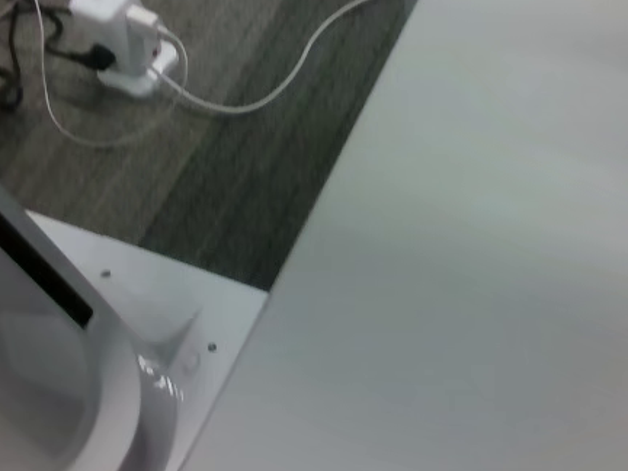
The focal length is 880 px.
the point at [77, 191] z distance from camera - 130 cm
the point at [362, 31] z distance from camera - 137 cm
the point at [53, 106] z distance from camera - 139 cm
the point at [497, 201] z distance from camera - 28 cm
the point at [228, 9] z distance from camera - 143 cm
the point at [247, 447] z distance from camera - 25 cm
